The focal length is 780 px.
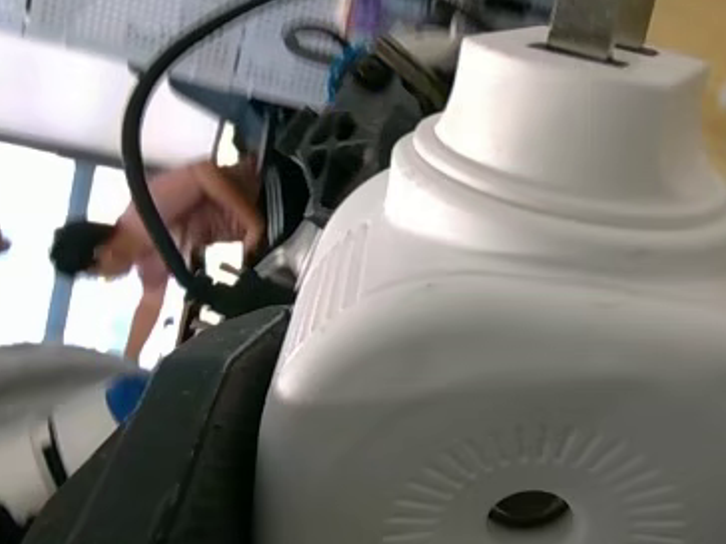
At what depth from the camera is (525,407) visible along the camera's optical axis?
69 mm

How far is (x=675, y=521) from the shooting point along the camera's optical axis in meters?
0.073

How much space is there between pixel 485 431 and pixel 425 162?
27 millimetres

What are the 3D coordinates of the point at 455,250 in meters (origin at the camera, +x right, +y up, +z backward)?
(0.009, 0.002, -0.072)

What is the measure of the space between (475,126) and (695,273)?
25 mm

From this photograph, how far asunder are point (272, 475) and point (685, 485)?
39 mm

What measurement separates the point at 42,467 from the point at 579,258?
38.2cm

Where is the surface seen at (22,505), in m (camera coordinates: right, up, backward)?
(-0.159, -0.110, -0.386)

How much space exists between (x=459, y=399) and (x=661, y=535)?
0.026m

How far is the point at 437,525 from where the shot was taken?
0.075 m

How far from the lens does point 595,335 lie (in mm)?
65

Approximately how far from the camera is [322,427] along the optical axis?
0.231ft

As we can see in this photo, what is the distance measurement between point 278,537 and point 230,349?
20 mm

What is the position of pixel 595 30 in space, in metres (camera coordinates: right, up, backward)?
(0.023, 0.024, -0.074)

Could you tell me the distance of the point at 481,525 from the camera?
7.6 centimetres

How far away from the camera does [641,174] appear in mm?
68

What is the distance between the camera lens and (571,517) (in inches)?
3.07

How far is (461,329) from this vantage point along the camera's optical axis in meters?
0.066
